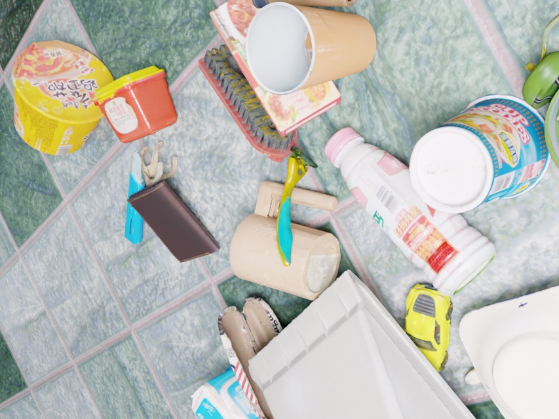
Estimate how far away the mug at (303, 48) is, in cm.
57.1
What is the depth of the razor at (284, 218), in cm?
65.7
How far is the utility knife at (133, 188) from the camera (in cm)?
87.1
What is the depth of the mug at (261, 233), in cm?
70.1
